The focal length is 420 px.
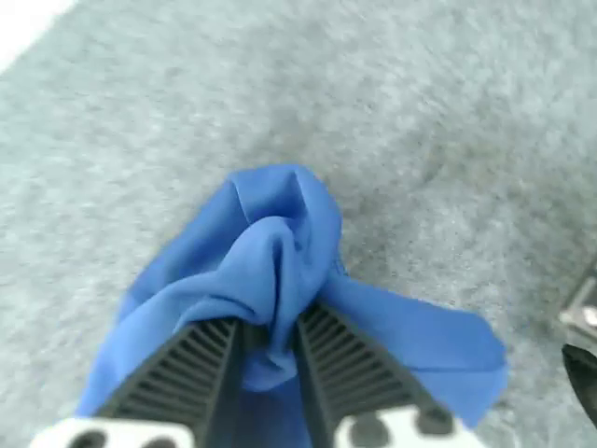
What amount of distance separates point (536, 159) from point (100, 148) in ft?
0.888

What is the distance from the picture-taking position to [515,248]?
23.6 centimetres

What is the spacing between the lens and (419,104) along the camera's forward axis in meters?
0.259

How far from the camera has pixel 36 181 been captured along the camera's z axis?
28.2 centimetres

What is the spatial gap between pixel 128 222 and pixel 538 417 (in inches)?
10.17

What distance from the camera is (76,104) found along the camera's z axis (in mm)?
289

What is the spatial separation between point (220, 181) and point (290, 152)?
0.047 metres

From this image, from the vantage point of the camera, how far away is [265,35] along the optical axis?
281 mm

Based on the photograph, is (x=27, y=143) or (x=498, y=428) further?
(x=27, y=143)

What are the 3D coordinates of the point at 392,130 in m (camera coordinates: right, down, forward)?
(0.058, -0.058, 0.257)

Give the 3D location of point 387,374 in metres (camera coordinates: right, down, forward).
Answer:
(0.019, 0.032, 0.090)

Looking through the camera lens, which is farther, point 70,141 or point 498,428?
point 70,141

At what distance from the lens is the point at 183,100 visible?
27.8 centimetres

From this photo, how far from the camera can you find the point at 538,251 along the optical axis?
0.767 ft

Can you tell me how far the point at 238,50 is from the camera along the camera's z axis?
28.1cm

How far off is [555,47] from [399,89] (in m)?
0.097
